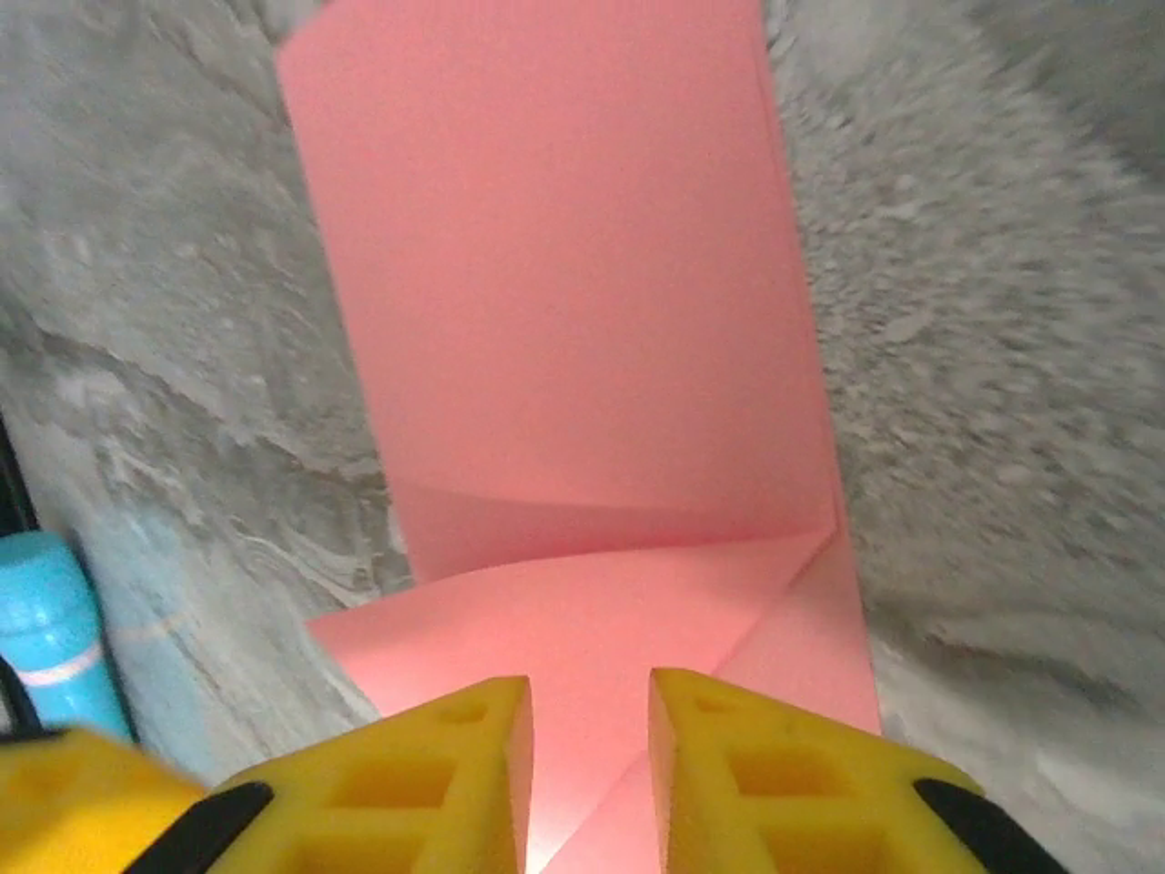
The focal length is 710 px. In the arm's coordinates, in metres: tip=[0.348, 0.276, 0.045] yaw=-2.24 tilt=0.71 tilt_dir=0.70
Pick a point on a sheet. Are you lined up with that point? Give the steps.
Sheet: at (565, 274)
Spot straight below the gripper: (707, 614)
Gap right in the picture ~ -0.027 m
Gap up in the picture ~ 0.053 m
Picture right, in the arm's axes = (cos(yaw), sin(yaw)) = (cos(-2.24), sin(-2.24)) = (-0.620, -0.784)
Picture up, in the arm's axes = (-sin(yaw), cos(yaw)) = (0.784, -0.620)
Move = gap right * picture right + gap up * picture up = -0.027 * (-0.620, -0.784) + 0.053 * (0.784, -0.620) = (0.058, -0.012) m
Target = tip + move = (0.348, 0.276) + (0.058, -0.012) = (0.406, 0.264) m
Distance to move = sqrt(0.058**2 + (-0.012)**2) = 0.059 m
Lined up (within 0.02 m)? 0.059 >= 0.02, so no
